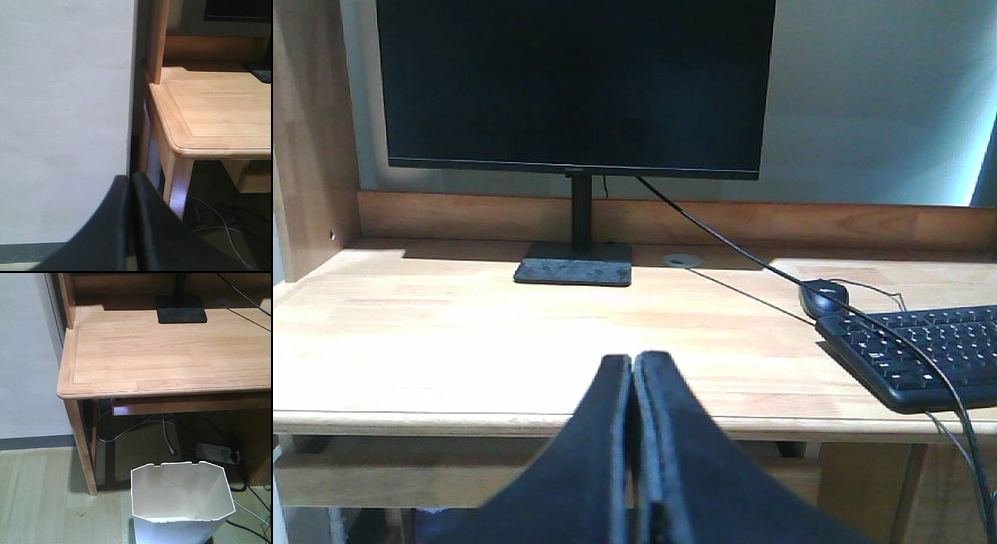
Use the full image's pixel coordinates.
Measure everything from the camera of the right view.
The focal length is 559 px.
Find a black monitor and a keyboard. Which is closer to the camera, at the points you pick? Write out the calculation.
Black monitor: pixel (573, 84), depth ≈ 77.3 cm
Keyboard: pixel (951, 341), depth ≈ 62.5 cm
Compare the depths: 62.5 < 77.3
Closer to the camera: keyboard
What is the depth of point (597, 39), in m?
0.755
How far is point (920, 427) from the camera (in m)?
0.534
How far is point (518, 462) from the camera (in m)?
0.564
